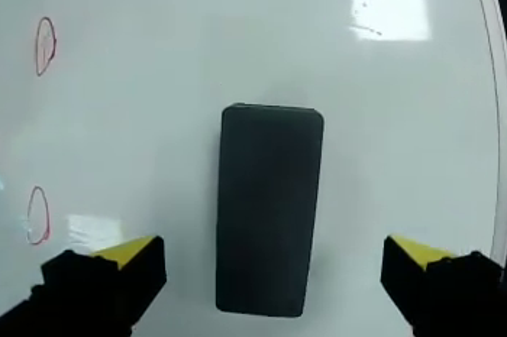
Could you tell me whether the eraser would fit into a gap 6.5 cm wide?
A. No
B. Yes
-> B. Yes
